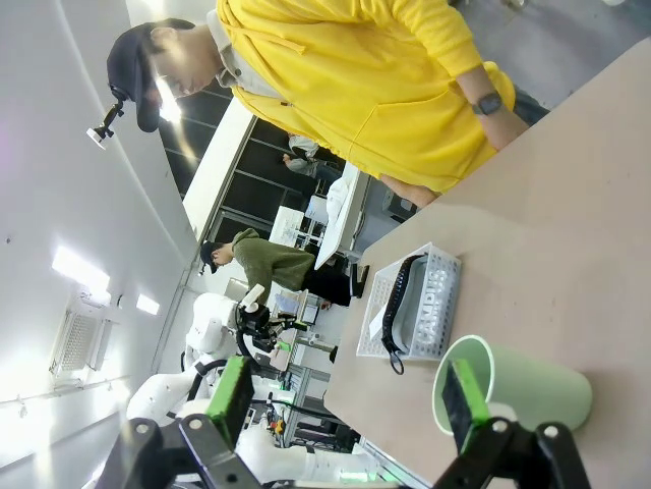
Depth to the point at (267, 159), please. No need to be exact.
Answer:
5.1 meters
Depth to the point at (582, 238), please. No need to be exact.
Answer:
0.4 meters
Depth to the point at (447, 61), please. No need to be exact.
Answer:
0.5 meters
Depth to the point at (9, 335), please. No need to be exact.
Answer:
2.3 meters
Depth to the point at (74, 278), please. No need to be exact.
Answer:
3.2 meters
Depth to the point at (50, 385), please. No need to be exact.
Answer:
3.0 meters
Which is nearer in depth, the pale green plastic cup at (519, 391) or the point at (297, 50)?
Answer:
the pale green plastic cup at (519, 391)
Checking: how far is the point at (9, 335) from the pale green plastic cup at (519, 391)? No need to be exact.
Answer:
3.5 meters
